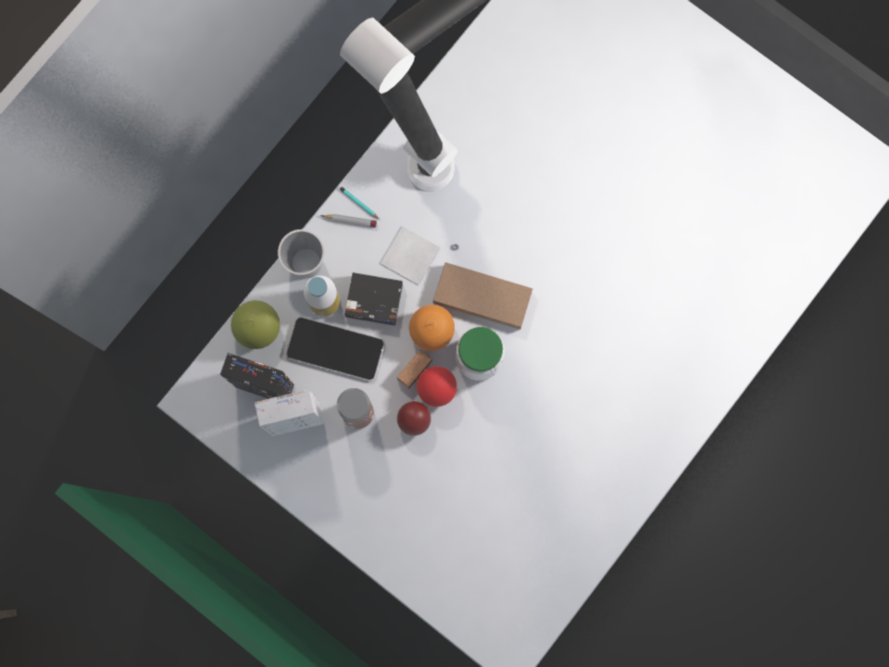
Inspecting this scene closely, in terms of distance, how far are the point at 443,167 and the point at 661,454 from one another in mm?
595

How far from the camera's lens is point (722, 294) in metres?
2.313

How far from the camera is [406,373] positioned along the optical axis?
226.3 cm

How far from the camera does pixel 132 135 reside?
2375mm

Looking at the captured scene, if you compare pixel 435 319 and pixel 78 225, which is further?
pixel 78 225

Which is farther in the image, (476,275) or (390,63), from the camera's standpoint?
(476,275)

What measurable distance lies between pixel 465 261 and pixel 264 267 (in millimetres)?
865

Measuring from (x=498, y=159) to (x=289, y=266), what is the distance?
40.3 cm

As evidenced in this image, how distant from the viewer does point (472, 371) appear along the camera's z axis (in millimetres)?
2205

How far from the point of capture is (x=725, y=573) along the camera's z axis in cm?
296.0

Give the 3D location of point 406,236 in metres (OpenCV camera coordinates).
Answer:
(-0.064, -0.164, 2.325)

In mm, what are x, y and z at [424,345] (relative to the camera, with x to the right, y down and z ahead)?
(-33, 19, 2245)

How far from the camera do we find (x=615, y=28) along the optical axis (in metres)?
2.388

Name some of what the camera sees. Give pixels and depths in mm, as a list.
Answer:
- marker [351, 220]: 2319 mm

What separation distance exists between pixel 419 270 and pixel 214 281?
0.883 metres

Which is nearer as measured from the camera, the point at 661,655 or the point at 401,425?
the point at 401,425

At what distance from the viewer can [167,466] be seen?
2995 millimetres

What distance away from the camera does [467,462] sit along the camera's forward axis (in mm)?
2266
